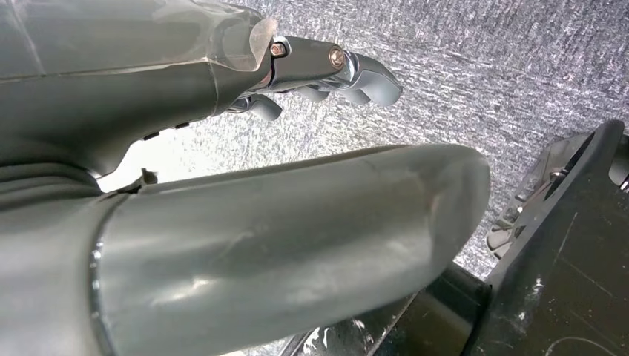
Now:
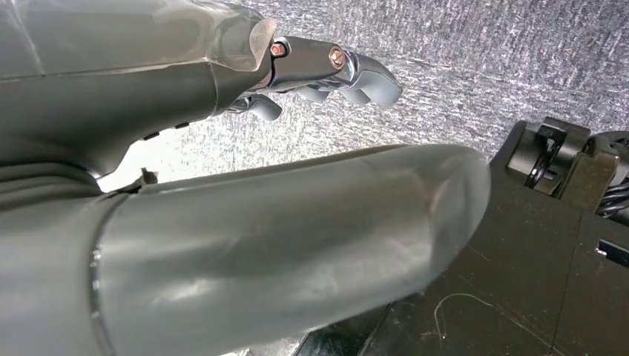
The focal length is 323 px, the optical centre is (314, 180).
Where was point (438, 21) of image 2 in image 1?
[484, 14]
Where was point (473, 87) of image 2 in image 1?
[514, 88]
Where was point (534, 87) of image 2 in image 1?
[584, 93]
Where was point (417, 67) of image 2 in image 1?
[454, 62]
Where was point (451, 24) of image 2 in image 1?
[497, 18]
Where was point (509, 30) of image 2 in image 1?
[564, 28]
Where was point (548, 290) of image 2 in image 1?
out of view
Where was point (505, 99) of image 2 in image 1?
[549, 103]
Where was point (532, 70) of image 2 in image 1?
[584, 74]
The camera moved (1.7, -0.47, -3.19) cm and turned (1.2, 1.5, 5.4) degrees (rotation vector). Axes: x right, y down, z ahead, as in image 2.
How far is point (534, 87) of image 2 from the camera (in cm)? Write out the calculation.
Same point in image 1: (584, 93)
Lens distortion: small
Without the rotation = (584, 93) rotated by (-1.2, -1.5, -5.4) degrees = (560, 78)
Parallax in x = 560 - 534 = 26 px
Pixels from centre = 560 - 314 = 246 px
Depth = (focal length · move right - pixels from centre · move ahead) / parallax = (323 · 1.7 - 246 · (-3.19)) / 26 = (549.1 - (-784.74)) / 26 = 1333.84 / 26 = 51.3 cm
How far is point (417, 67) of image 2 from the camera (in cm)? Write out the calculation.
Same point in image 1: (454, 62)
Lens distortion: small
Without the rotation = (454, 62) rotated by (-1.2, -1.5, -5.4) degrees = (432, 59)
Parallax in x = 432 - 417 = 15 px
Pixels from centre = 432 - 314 = 118 px
Depth = (focal length · move right - pixels from centre · move ahead) / parallax = (323 · 1.7 - 118 · (-3.19)) / 15 = (549.1 - (-376.42)) / 15 = 925.52 / 15 = 61.7 cm
